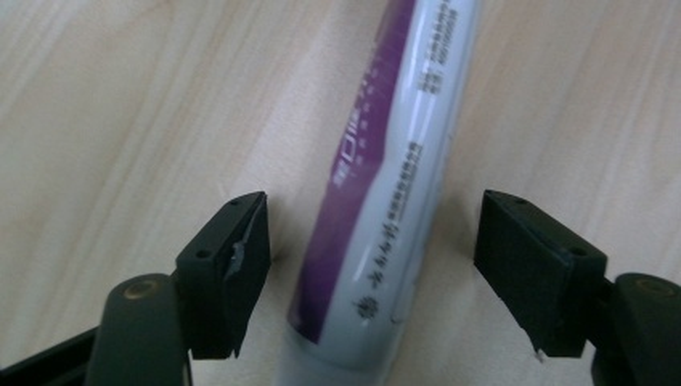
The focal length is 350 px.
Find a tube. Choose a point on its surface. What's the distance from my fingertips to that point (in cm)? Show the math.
Where the fingertips would meet: pixel (370, 216), depth ≈ 11.4 cm
Tube: pixel (386, 200), depth ≈ 7.9 cm
Forward = object depth − fingertip depth = 7.9 − 11.4 = -3.5 cm
Right of the fingertips ≈ 0.1 cm
Down from the fingertips ≈ -0.6 cm
Distance = √(forward² + right² + down²) = √((-3.5)² + 0.1² + (-0.6)²) = 3.6 cm
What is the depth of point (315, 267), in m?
0.085
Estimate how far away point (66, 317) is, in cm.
11.1
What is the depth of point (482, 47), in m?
0.115
